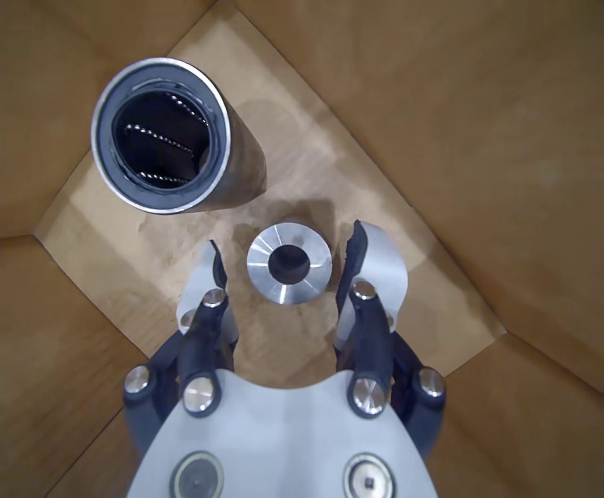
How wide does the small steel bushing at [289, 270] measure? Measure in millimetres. Just about 37 millimetres.
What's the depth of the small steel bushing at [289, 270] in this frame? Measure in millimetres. 106 millimetres from the camera.
